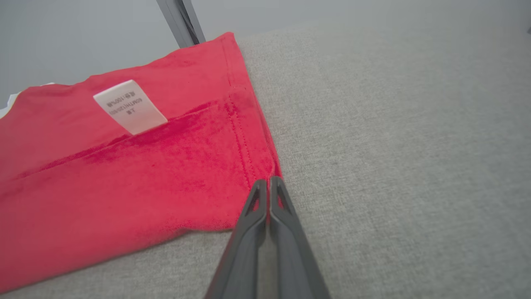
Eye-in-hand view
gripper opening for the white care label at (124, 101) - 3 centimetres.
